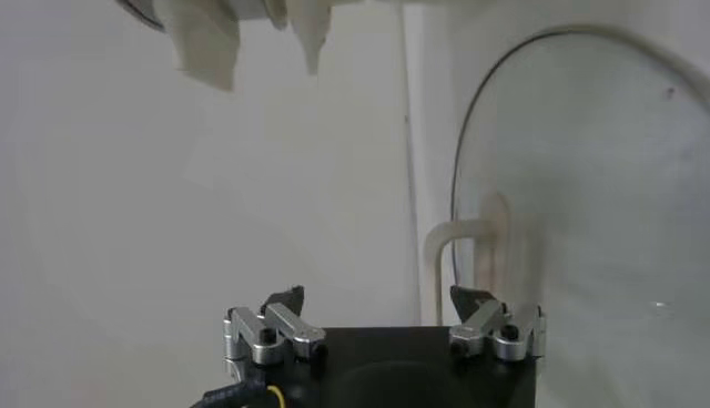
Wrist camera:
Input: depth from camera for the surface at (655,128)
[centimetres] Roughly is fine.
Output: 14 centimeters.
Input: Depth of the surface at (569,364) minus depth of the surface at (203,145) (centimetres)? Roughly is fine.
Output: -31 centimeters.
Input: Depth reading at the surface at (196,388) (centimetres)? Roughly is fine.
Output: 57 centimeters.
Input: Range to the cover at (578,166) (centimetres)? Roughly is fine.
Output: 18 centimeters.
